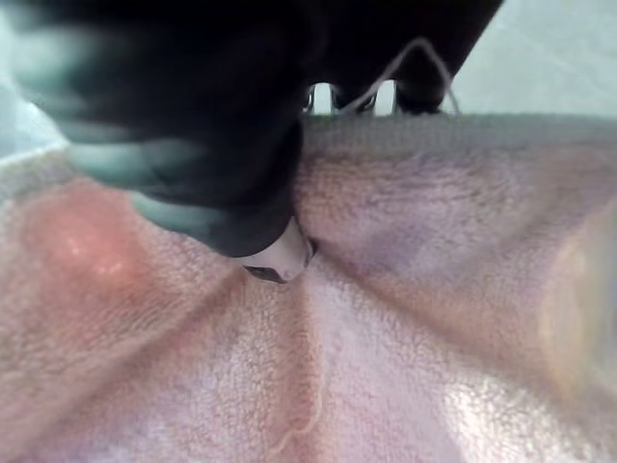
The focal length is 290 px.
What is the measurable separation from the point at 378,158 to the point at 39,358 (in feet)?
0.472

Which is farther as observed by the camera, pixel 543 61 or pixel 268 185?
pixel 543 61

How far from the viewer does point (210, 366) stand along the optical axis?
0.368ft

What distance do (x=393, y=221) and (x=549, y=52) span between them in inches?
5.70

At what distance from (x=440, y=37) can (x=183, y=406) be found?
141 millimetres

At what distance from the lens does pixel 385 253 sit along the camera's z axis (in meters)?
0.116

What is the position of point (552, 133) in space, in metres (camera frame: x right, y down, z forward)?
(0.097, -0.042, 0.110)

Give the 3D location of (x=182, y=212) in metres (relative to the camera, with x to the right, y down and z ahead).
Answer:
(-0.027, -0.007, 0.065)

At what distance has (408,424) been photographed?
0.114m

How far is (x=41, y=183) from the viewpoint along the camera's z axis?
10.1 cm

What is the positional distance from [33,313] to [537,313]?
7.93 inches

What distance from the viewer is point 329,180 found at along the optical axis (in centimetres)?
10.4

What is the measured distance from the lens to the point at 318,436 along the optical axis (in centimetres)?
11.7

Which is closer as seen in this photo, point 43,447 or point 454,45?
point 454,45

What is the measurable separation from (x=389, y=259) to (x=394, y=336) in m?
0.030

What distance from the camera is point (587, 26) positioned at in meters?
0.149

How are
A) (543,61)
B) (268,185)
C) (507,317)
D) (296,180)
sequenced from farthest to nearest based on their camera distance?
(543,61), (507,317), (296,180), (268,185)

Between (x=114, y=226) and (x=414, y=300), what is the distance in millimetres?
119

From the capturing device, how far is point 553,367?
0.123 metres

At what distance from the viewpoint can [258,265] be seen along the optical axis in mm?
95

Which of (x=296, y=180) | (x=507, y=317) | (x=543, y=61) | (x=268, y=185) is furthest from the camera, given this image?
(x=543, y=61)

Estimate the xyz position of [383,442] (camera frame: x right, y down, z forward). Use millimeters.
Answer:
(32, 79, 113)
